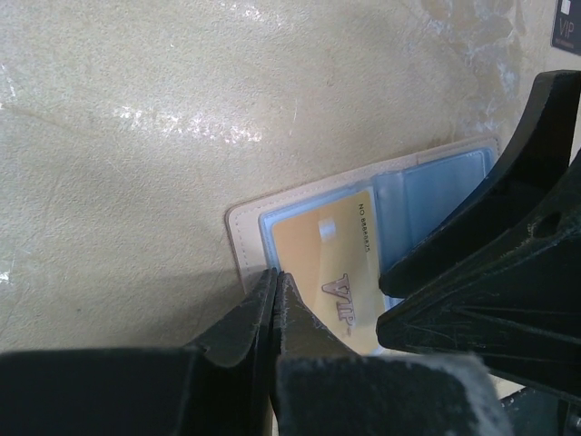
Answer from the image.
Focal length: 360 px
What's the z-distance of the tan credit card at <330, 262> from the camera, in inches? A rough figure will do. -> Approximately 7 in.
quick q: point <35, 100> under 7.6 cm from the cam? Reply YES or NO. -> NO
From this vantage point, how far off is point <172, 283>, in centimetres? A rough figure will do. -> Close to 13 cm.
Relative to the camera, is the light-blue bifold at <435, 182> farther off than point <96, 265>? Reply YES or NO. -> YES
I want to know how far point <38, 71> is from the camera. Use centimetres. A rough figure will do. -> About 10 cm from the camera.
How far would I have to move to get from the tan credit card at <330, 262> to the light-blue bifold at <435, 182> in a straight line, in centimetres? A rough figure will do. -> Just about 8 cm.
